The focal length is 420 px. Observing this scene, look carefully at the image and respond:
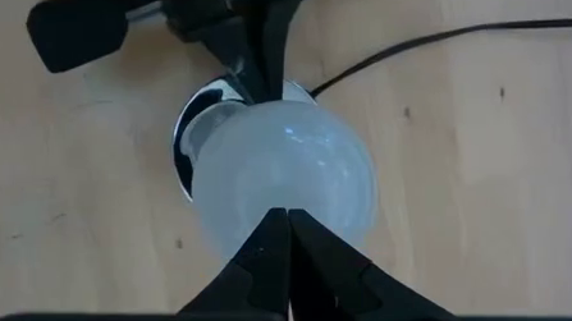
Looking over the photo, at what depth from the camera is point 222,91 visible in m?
0.246

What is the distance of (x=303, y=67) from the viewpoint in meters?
0.269

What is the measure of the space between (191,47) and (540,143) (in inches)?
9.95

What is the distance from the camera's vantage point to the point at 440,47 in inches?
11.32

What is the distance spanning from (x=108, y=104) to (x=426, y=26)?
0.695 ft

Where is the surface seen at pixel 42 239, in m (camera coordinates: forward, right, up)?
(0.247, -0.153, -0.050)

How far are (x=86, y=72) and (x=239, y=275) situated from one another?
0.220 m

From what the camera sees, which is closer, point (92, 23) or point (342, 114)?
point (92, 23)

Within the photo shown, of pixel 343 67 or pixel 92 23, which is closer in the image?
pixel 92 23

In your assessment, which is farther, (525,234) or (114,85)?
(525,234)

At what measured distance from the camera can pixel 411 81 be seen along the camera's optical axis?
0.941 ft

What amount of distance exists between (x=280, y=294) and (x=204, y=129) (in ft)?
0.612

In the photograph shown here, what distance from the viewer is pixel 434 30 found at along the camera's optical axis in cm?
28.4

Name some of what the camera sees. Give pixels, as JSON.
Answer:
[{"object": "frosted matt lightbulb", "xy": [282, 186]}]

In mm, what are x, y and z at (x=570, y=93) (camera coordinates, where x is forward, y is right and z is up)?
(309, 197, 47)

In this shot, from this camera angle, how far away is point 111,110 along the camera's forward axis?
0.812ft

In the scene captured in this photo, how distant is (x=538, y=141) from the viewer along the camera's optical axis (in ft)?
1.026

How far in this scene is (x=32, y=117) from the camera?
0.238 m
